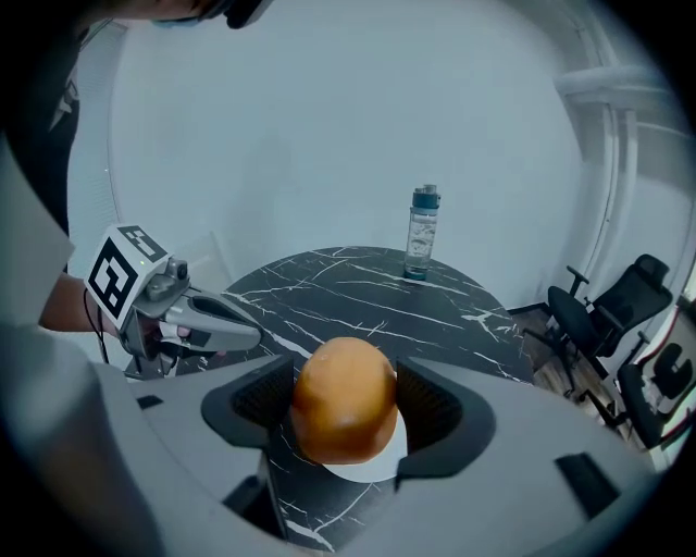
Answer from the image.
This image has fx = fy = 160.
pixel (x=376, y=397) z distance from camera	3 inches
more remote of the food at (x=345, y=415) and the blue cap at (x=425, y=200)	the blue cap
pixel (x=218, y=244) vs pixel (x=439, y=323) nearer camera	pixel (x=439, y=323)
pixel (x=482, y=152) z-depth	23 inches
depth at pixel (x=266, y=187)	26 inches
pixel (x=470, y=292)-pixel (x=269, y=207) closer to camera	pixel (x=470, y=292)
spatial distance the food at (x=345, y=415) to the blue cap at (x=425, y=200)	17 inches
